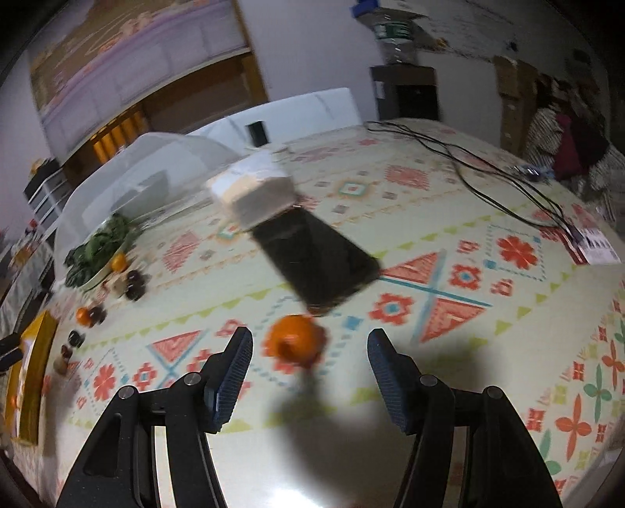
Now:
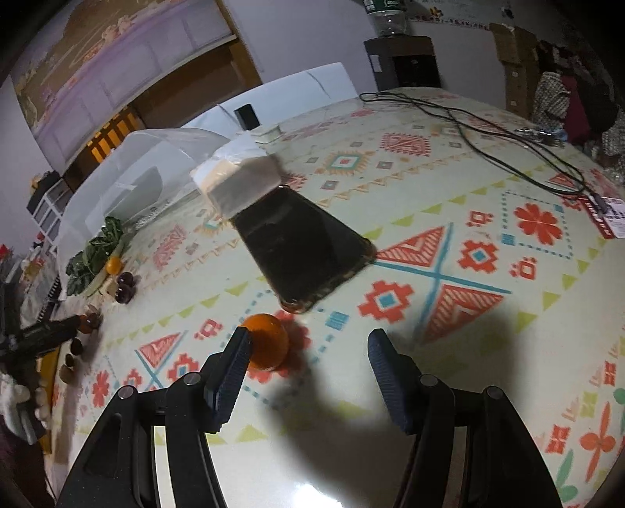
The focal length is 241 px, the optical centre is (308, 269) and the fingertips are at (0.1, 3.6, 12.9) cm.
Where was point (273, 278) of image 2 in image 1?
[296, 286]
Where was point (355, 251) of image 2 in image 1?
[365, 268]
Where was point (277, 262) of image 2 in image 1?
[300, 272]
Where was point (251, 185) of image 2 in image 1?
[269, 201]
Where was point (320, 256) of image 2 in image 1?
[336, 270]
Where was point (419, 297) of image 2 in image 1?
[417, 307]
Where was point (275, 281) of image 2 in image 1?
[299, 289]
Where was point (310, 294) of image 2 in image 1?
[329, 300]
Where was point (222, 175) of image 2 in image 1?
[245, 190]
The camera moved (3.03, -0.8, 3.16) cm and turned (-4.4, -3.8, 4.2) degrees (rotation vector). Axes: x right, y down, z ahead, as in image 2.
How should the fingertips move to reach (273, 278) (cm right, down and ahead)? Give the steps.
Same point in image 1: (296, 286)
Lens distortion: small
With the camera's turn undone = (296, 286) rotated by (4.4, 3.8, -4.2) degrees = (313, 268)
Shift in x = 313 - 273 = 40 px
Pixels from centre = 313 - 308 = 5 px
Depth = (focal length * move right - pixels from centre * move ahead) / shift = (241 * 3.03 - 5 * 3.16) / 40 = (730.23 - 15.8) / 40 = 714.43 / 40 = 17.9 cm
Right of the camera = (x - centre x) * depth / focal length = (273 - 308) * 17.9 / 241 = -2.6 cm
Down from the camera = (y - centre y) * depth / focal length = (278 - 269) * 17.9 / 241 = 0.7 cm
Offset = (right, down, depth) - fingertips = (-2.6, 0.7, 17.9) - (0.1, 3.6, 12.9) = (-2.7, -2.9, 5.0) cm
Between the fingers? no
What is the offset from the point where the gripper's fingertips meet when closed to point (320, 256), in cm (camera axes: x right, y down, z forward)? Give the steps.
Same point in image 1: (336, 270)
Lens distortion: small
With the camera's turn undone = (336, 270) rotated by (4.4, 3.8, -4.2) degrees = (352, 249)
Shift in x = 352 - 320 = 32 px
Pixels from centre = 352 - 308 = 44 px
Depth = (focal length * move right - pixels from centre * move ahead) / shift = (241 * 3.03 - 44 * 3.16) / 32 = (730.23 - 139.04) / 32 = 591.19 / 32 = 18.5 cm
Right of the camera = (x - centre x) * depth / focal length = (320 - 308) * 18.5 / 241 = 0.9 cm
Down from the camera = (y - centre y) * depth / focal length = (256 - 269) * 18.5 / 241 = -1.0 cm
Offset = (right, down, depth) - fingertips = (0.9, -1.0, 18.5) - (0.1, 3.6, 12.9) = (0.8, -4.6, 5.6) cm
Between the fingers? no
